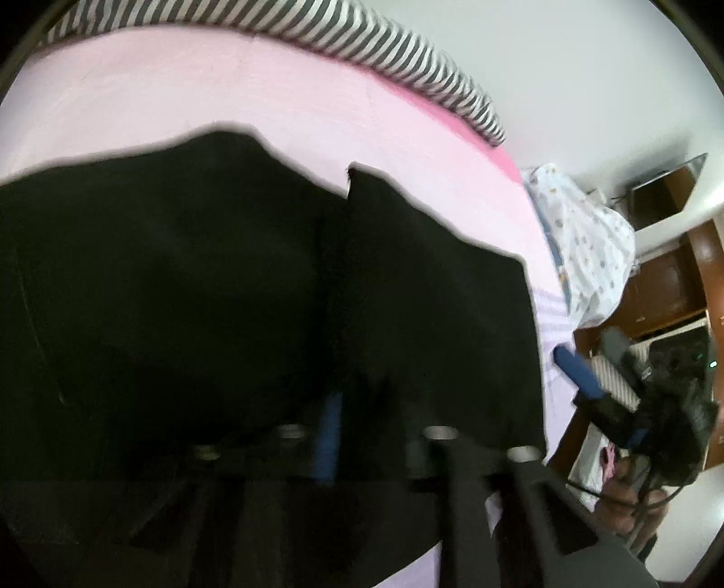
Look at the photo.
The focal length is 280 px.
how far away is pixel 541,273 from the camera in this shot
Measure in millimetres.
413 millimetres
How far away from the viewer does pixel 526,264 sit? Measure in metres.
0.366 metres
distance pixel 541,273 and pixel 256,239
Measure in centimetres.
46.5 centimetres
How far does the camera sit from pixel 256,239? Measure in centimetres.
11.6 centimetres
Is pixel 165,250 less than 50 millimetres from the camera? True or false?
false
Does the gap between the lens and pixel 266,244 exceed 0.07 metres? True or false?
true
